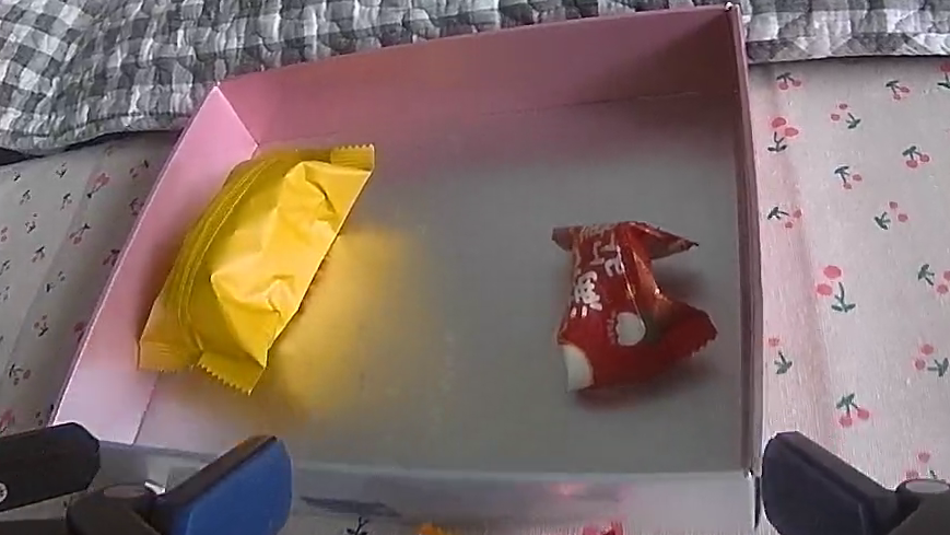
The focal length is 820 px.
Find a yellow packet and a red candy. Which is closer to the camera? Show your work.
Yellow packet: at (244, 269), depth ≈ 29.7 cm
Red candy: at (620, 334), depth ≈ 25.7 cm
Depths: 25.7 < 29.7
Closer to the camera: red candy
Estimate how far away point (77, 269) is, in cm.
40.4
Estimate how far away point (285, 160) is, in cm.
32.8
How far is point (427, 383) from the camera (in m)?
0.29
